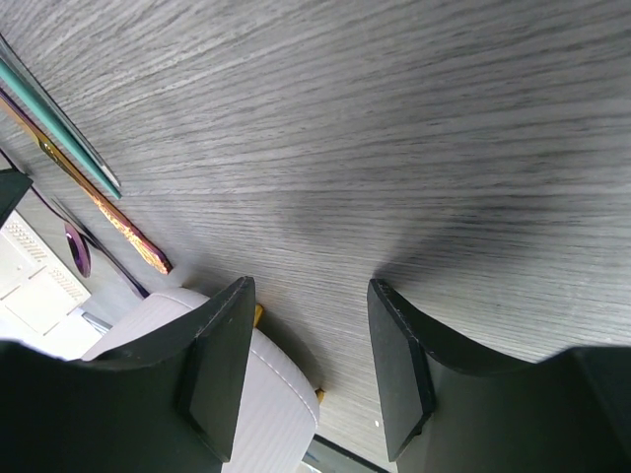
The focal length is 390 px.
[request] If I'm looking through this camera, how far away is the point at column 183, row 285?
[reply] approximately 285 millimetres
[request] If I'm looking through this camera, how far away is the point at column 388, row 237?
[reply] approximately 128 millimetres
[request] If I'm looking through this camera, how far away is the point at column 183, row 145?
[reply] approximately 158 millimetres
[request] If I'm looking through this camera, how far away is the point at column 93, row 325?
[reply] approximately 827 millimetres
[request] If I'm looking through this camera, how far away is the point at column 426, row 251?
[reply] approximately 123 millimetres
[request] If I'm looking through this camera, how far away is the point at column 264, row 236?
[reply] approximately 172 millimetres
